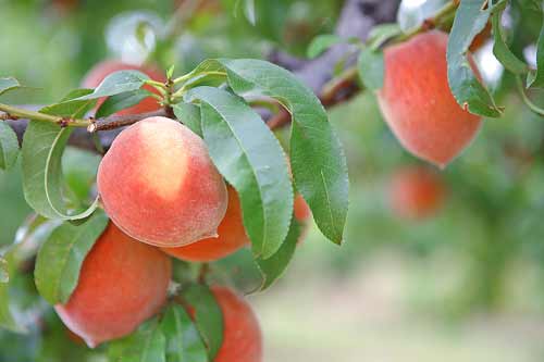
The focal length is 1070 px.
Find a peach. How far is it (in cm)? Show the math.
Position in the image: (229, 233)
Endpoints: (172, 256), (304, 200)
Size in pixels = sqrt((304 - 172)**2 + (256 - 200)**2) = 143 px
Real size ~ 7.6 cm
Depth = focal length * real size / size in pixels = 1070 * 7.6 / 143 = 56.9 cm
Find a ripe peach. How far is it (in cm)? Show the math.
Position in the image: (424, 100)
Endpoints: (406, 41), (444, 166)
Size in pixels = sqrt((444 - 406)**2 + (166 - 41)**2) = 131 px
Real size ~ 7.6 cm
Depth = focal length * real size / size in pixels = 1070 * 7.6 / 131 = 62.1 cm
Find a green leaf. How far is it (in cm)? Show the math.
Position in the image: (304, 139)
Endpoints: (258, 61), (341, 241)
Size in pixels = sqrt((341 - 258)**2 + (241 - 61)**2) = 198 px
Real size ~ 9.5 cm
Depth = focal length * real size / size in pixels = 1070 * 9.5 / 198 = 51.3 cm
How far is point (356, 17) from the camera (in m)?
0.759
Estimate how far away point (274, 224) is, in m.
0.487
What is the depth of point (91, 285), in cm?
59.6
